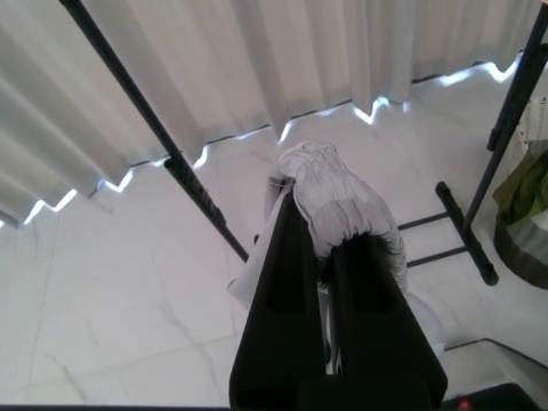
what is distance of the surface at column 459, row 291 to the camera
(A) 2.4 meters (B) 1.2 meters
B
How far apart are the surface at column 150, row 138 and the surface at column 233, row 203 in real space, point to point?
(A) 0.9 meters (B) 0.3 meters (C) 0.5 meters
C
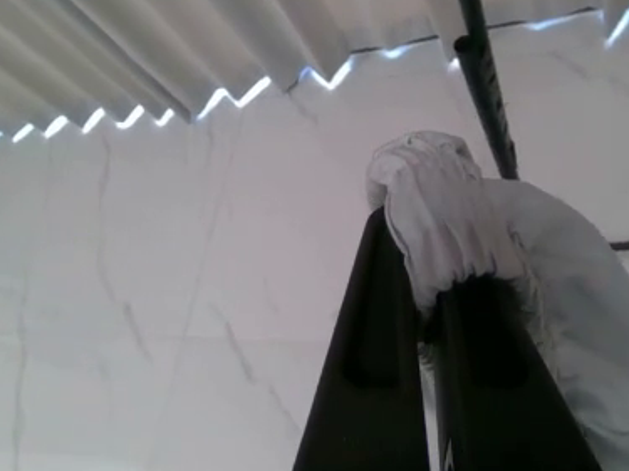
what is distance of the surface at column 304, row 312 to the camera
(A) 1.4 meters (B) 0.5 meters (C) 0.8 meters
A
How far apart are the surface at column 188, row 151 and the surface at column 114, row 304 in real space, point to point?
(A) 0.1 meters (B) 0.5 meters (C) 0.2 meters (D) 1.2 meters
B
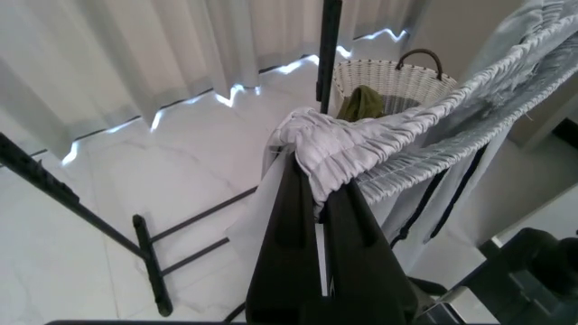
what is distance of the surface at column 119, row 223 to the camera
(A) 1.2 meters (B) 0.6 meters
A
How far apart are the surface at column 51, row 76 and the surface at column 96, row 203 in real space, point to point?
(A) 0.1 meters (B) 0.5 meters (C) 0.3 meters (D) 0.2 meters
B
